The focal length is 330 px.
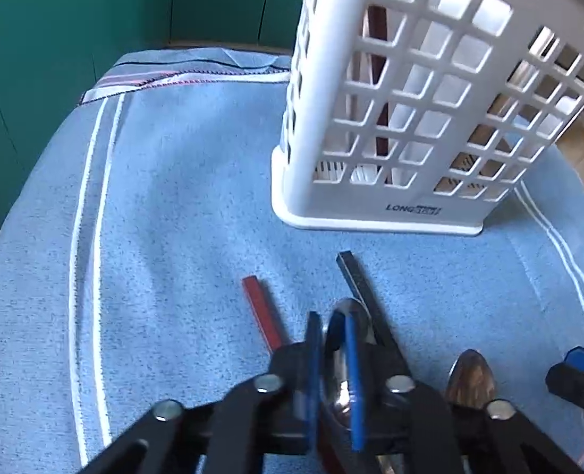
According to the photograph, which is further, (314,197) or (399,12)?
(314,197)

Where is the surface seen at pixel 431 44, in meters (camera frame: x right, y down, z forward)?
(0.045, -0.066, 0.090)

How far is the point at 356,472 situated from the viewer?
4.05 inches

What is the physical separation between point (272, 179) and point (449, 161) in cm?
9.7

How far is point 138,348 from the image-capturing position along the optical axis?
0.119 meters

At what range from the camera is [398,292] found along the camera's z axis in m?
0.157

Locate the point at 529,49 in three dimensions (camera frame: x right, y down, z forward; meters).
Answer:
(0.087, -0.072, 0.083)

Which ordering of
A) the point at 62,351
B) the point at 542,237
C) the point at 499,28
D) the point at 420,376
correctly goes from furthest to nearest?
the point at 542,237
the point at 420,376
the point at 62,351
the point at 499,28

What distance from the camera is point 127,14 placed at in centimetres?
75.0

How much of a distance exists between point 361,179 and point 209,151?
9.4cm

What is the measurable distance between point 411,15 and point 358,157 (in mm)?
66

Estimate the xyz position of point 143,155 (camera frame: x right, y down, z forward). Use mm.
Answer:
(-90, -48, 178)

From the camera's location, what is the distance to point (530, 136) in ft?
0.395

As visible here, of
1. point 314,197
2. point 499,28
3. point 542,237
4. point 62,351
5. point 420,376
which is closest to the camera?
point 499,28

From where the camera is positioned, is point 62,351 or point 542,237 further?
point 542,237

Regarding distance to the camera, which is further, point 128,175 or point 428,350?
point 128,175

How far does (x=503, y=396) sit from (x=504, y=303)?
2.33 inches

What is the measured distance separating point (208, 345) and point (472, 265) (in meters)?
0.154

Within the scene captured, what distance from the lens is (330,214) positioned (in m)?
0.169

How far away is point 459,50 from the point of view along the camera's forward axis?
9.0 cm

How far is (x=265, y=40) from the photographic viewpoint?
1330 millimetres

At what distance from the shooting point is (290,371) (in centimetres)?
8.7

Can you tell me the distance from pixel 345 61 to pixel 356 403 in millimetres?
103
